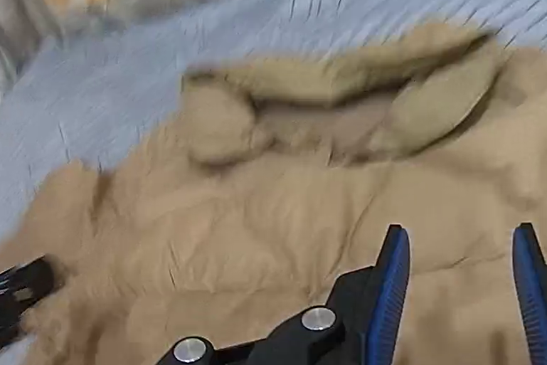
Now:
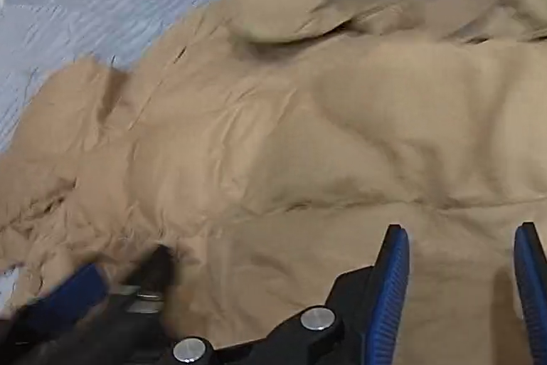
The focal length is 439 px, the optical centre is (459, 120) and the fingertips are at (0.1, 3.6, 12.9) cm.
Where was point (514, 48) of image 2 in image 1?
[386, 165]
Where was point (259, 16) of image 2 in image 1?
[204, 136]
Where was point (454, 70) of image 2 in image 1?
[337, 188]
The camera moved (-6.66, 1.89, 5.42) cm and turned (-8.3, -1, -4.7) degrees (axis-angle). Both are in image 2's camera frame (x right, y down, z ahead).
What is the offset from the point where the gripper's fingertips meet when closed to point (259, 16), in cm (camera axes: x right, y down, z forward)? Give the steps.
Same point in image 1: (204, 136)
Lens distortion: too large to triangulate
Estimated depth ≈ 25.2 cm
Right of the camera ≈ -12.7 cm
Down from the camera ≈ -6.6 cm
From the fingertips = (right, down, depth) - fingertips = (-12.7, -6.6, 25.2) - (0.1, 3.6, 12.9) = (-12.8, -10.2, 12.3) cm
Between the fingers? no
